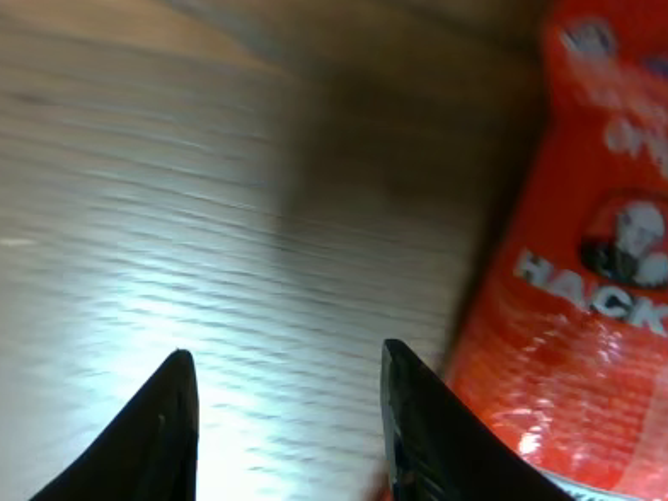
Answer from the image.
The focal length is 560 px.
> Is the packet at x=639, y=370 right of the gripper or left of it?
Right.
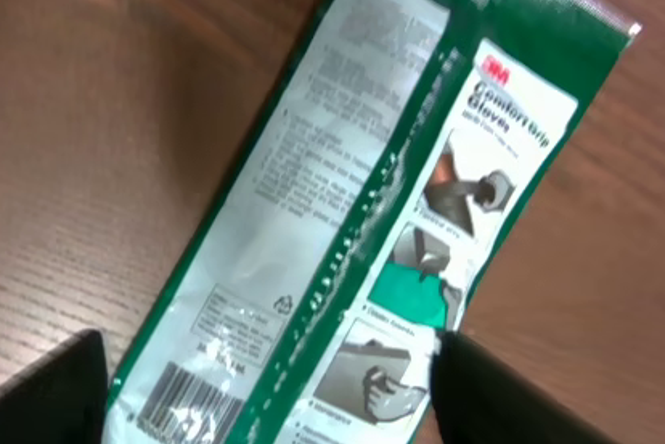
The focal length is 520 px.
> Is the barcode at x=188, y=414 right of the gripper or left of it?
Left.
